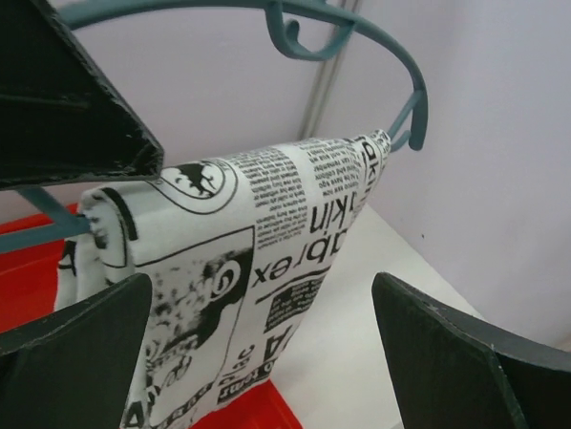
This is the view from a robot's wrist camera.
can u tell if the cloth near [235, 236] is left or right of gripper left
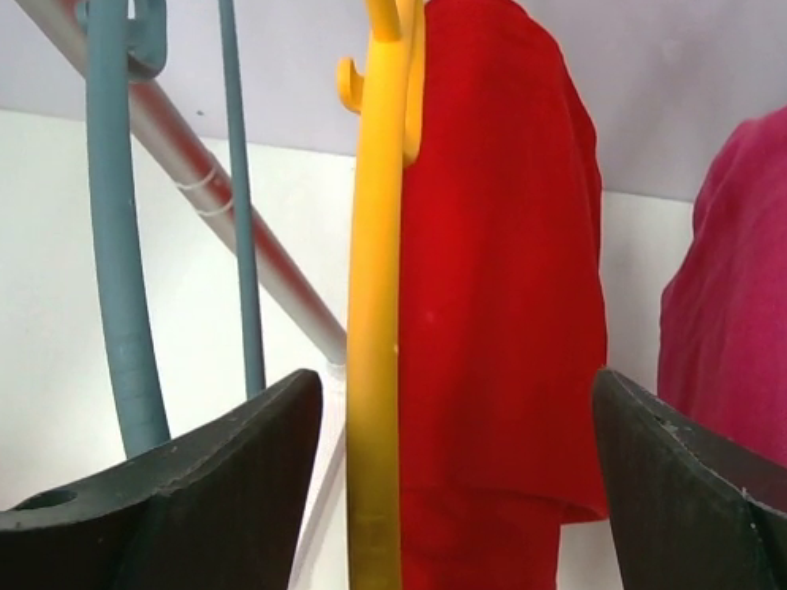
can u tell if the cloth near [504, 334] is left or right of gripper right
